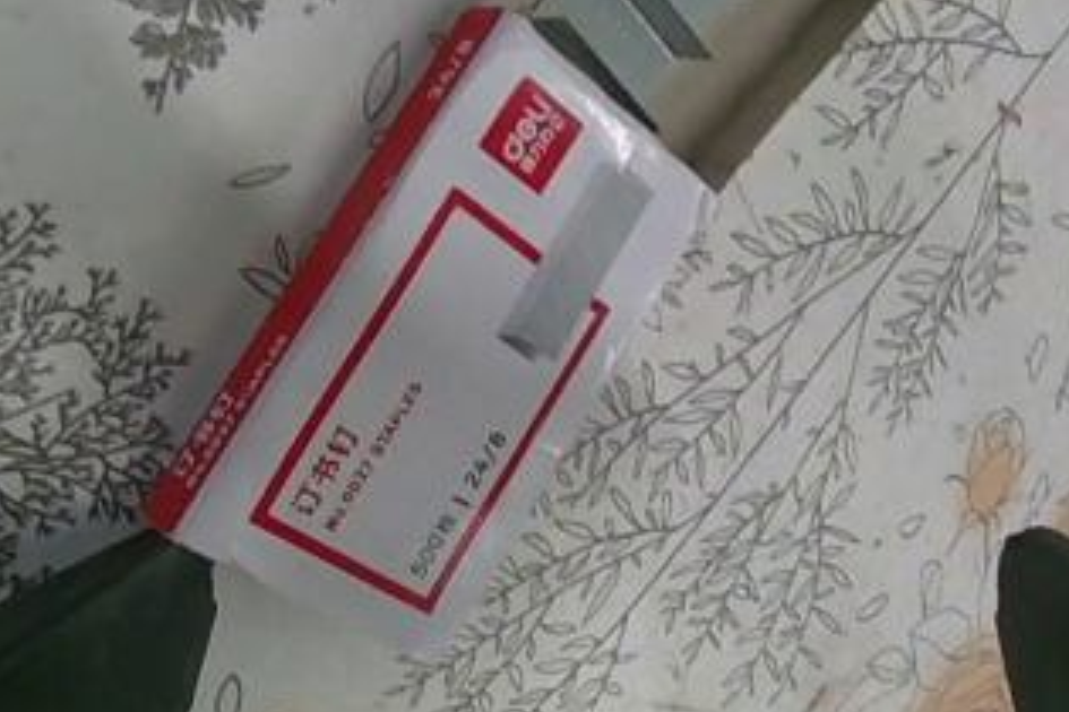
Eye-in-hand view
The overall length of the red-printed box @ column 381, row 442 works out to 0.07 m.
The distance between the camera and the red-printed box @ column 381, row 442 comes out to 0.15 m.
